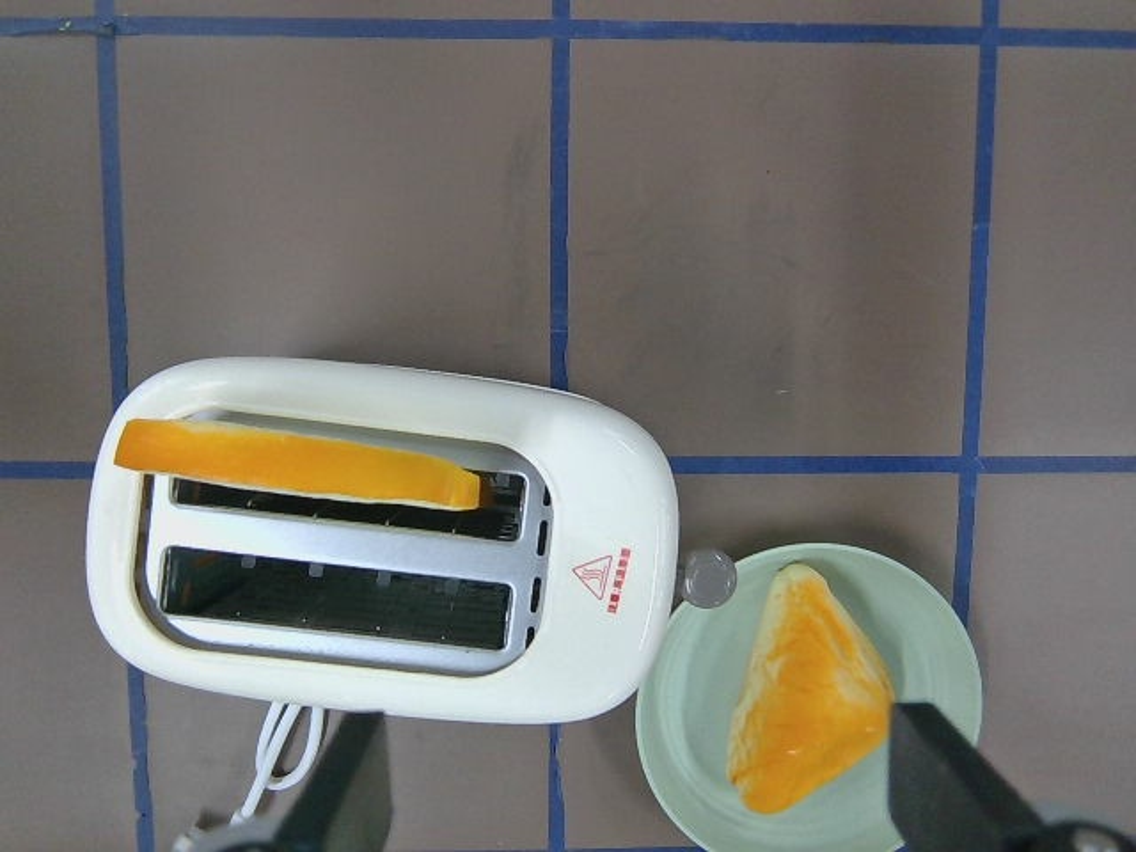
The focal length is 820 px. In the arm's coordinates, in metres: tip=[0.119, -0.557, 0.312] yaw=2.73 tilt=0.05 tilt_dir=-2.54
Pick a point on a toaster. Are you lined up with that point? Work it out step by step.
Toaster: pixel (519, 607)
Where the gripper would land: (595, 562)
Gap right in the image ≈ -0.029 m
Gap up in the image ≈ -0.018 m
Image right, in the arm's axes = (cos(yaw), sin(yaw)) = (cos(2.73), sin(2.73)) = (-0.916, 0.400)
Image up, in the arm's axes = (-sin(yaw), cos(yaw)) = (-0.400, -0.916)
Move = gap right × image right + gap up × image up = -0.029 × (-0.916, 0.400) + (-0.018) × (-0.400, -0.916) = (0.034, 0.005) m
Goal = tip + move = (0.119, -0.557) + (0.034, 0.005) = (0.153, -0.552) m
Distance to move = √(0.034² + 0.005²) = 0.034 m
Lined up (within 0.02 m)? 0.034 ≥ 0.02, so no
